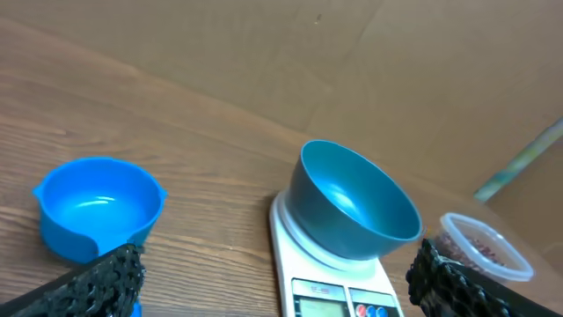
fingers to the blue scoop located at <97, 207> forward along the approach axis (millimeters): 144
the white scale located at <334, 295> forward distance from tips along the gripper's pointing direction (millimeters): 135
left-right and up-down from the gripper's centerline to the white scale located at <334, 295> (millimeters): right 55, down 188
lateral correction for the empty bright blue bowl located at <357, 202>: right
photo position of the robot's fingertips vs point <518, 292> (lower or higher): higher
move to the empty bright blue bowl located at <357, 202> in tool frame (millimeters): right 110, down 171, forward 279
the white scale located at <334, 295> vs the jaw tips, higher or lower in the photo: lower
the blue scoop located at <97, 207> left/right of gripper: left
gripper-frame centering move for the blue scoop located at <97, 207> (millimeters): left 171, down 83
